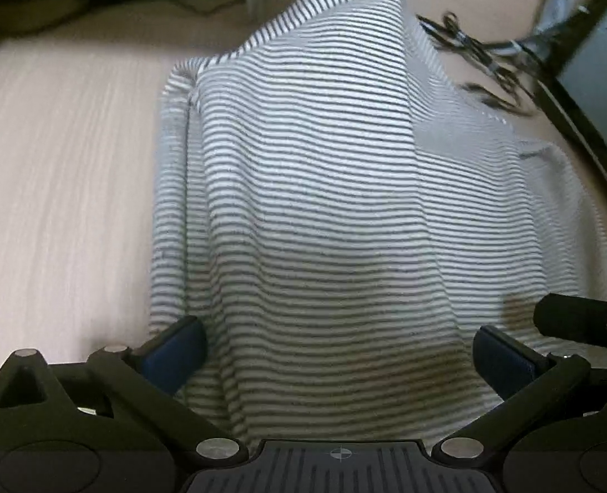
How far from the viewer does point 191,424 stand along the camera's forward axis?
7.0 cm

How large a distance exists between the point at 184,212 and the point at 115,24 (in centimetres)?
17.3

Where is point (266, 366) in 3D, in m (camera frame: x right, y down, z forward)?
(-0.013, 0.041, 0.138)

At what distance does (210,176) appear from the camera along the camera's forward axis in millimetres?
166

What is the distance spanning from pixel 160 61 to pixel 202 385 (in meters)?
0.195

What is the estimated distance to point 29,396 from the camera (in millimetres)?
78

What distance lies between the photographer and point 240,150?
0.561 ft

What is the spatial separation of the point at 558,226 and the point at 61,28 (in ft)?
1.213

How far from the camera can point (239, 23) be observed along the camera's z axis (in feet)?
0.918

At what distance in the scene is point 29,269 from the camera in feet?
0.462

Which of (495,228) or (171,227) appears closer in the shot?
(171,227)

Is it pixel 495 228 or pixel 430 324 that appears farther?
pixel 495 228

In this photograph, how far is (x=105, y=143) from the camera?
186 mm

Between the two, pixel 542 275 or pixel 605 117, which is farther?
pixel 605 117

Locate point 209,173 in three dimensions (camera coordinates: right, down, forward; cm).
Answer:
(-3.9, -2.9, 16.7)

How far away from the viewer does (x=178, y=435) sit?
66mm

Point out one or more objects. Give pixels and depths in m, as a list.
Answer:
- pale wood-grain desk (33, 171): 0.163 m

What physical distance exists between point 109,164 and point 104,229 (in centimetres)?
3.7
